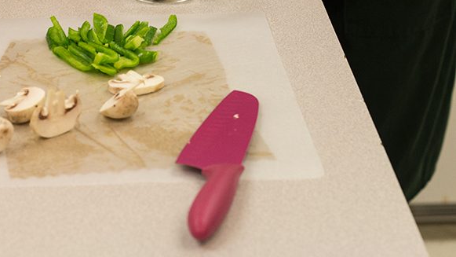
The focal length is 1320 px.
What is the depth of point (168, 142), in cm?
127.2
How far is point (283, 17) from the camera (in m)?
1.50
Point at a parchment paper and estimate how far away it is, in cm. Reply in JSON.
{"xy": [237, 71], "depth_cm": 139.0}
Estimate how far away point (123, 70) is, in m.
1.39
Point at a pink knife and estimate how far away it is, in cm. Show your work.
Pixel: (219, 159)
Edges: (197, 239), (238, 91)
Span in the image = sqrt((238 - 197)**2 + (239 - 91)**2) = 154 px
Actual span ~ 14.3 cm
Depth = focal length * actual span / span in the image = 1320 * 14.3 / 154 = 122.6 cm
